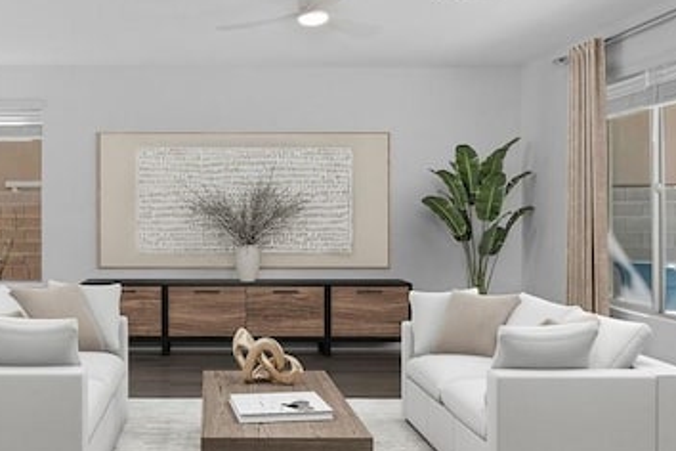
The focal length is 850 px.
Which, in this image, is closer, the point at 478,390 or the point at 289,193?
the point at 478,390

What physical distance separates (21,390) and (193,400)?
7.93ft

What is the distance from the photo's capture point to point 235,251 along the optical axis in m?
7.73

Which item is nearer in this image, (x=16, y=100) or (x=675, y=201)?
(x=675, y=201)

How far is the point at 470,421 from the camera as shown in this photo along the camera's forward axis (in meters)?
3.75

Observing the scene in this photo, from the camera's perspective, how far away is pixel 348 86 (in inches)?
315

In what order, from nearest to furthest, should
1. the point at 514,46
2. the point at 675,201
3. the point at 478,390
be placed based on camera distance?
1. the point at 478,390
2. the point at 675,201
3. the point at 514,46

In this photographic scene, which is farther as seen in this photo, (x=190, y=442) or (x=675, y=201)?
(x=675, y=201)

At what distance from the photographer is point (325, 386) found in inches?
169

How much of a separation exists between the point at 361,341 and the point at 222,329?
1.24 m

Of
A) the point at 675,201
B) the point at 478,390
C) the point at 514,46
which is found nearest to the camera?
the point at 478,390

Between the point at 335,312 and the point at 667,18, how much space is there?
349cm

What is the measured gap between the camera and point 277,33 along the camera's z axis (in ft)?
20.8

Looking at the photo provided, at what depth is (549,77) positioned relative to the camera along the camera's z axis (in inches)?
299

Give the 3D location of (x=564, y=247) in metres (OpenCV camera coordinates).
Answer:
(1.86, 0.18, 7.24)

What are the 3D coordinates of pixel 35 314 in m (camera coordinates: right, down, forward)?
(-1.69, 0.50, 4.62)

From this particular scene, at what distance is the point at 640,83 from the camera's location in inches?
239

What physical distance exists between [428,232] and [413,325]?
10.2 feet

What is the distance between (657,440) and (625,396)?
213 mm

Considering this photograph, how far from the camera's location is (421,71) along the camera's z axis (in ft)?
26.5

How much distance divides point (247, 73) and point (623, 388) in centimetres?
523

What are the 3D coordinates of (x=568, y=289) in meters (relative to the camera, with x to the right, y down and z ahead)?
(1.75, 0.49, 6.71)

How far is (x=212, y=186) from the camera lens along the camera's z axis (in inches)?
307
